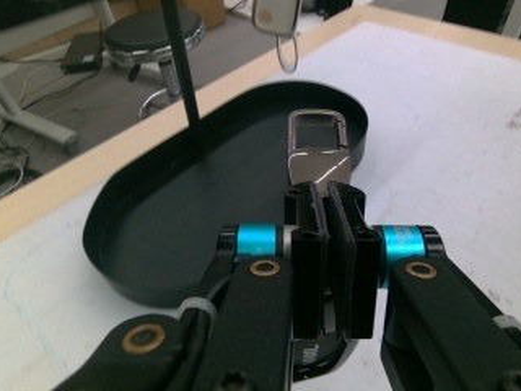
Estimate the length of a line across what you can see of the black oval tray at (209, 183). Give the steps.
Real size ≈ 29.6 cm
Edges: (102, 273), (336, 91)
Apparent size = √((336 - 102)² + (273 - 91)²) = 296 px
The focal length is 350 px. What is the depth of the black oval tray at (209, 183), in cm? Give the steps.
Depth = focal length × real size / apparent size = 350 × 29.6 / 296 = 35.0 cm
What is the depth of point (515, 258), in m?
0.274
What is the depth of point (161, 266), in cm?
27.9
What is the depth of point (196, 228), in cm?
30.4
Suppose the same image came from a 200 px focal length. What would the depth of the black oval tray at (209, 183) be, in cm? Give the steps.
Depth = focal length × real size / apparent size = 200 × 29.6 / 296 = 20.0 cm
